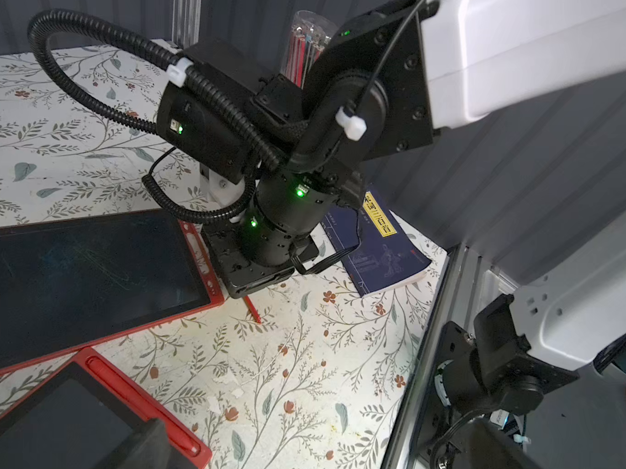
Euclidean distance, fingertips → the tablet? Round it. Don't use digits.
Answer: thirty-one centimetres
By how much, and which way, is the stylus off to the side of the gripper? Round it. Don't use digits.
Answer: seven centimetres to the left
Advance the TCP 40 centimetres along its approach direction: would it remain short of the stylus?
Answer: no
